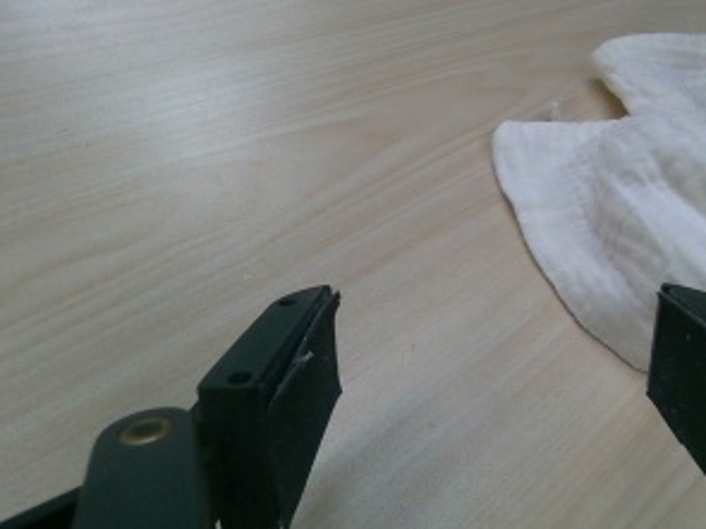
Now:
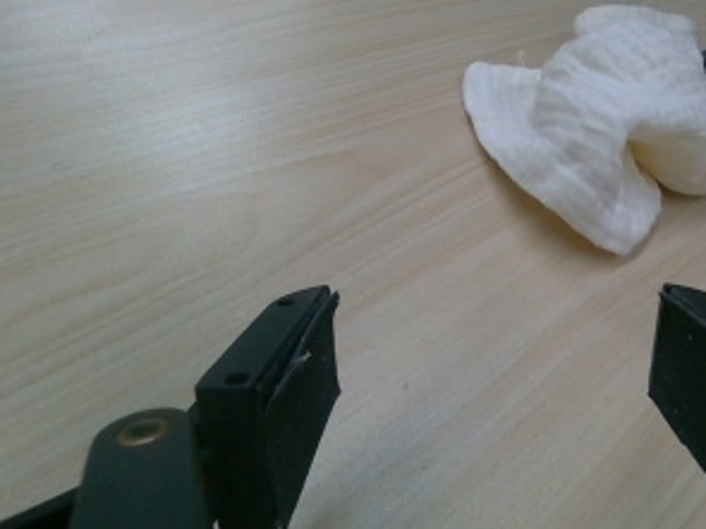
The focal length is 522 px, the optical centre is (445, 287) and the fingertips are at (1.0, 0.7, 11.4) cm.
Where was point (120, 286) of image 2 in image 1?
[125, 249]
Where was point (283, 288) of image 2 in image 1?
[288, 253]
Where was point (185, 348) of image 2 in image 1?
[191, 309]
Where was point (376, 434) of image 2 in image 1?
[383, 394]
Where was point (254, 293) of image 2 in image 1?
[260, 256]
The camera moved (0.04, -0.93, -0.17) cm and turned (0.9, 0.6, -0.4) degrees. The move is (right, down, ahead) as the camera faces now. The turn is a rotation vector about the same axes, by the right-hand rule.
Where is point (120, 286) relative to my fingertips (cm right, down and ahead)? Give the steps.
Match in image 1: (125, 249)
Lens distortion: small
With the camera's turn undone = (125, 249) rotated by (-0.9, -0.6, 0.4) degrees = (118, 255)
Disparity in y = 255 − 286 = -31 px
Pixels from centre = 255 − 287 = -32 px
Depth = (focal length × move down − pixels from centre × move ahead) / disparity = (522 × (-0.93) − (-32) × (-0.17)) / (-31) = (-485.46 − 5.44) / (-31) = -490.9 / (-31) = 15.8 cm
Right of the camera = (x − centre x) × depth / focal length = (120 − 445) × 15.8 / 522 = -9.8 cm
Down from the camera = (y − centre y) × depth / focal length = (286 − 287) × 15.8 / 522 = 0.0 cm
From the fingertips = (right, down, depth) − fingertips = (-9.8, 0.0, 15.8) − (1.0, 0.7, 11.4) = (-10.8, -0.7, 4.4) cm
Between the fingers? no
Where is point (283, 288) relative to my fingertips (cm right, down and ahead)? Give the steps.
Match in image 1: (288, 253)
Lens distortion: small
With the camera's turn undone = (288, 253) rotated by (-0.9, -0.6, 0.4) degrees = (282, 260)
Disparity in y = 260 − 288 = -28 px
Pixels from centre = 260 − 287 = -27 px
Depth = (focal length × move down − pixels from centre × move ahead) / disparity = (522 × (-0.93) − (-27) × (-0.17)) / (-28) = (-485.46 − 4.59) / (-28) = -490.05 / (-28) = 17.5 cm
Right of the camera = (x − centre x) × depth / focal length = (283 − 445) × 17.5 / 522 = -5.4 cm
Down from the camera = (y − centre y) × depth / focal length = (288 − 287) × 17.5 / 522 = 0.0 cm
From the fingertips = (right, down, depth) − fingertips = (-5.4, 0.0, 17.5) − (1.0, 0.7, 11.4) = (-6.4, -0.7, 6.1) cm
Between the fingers? no
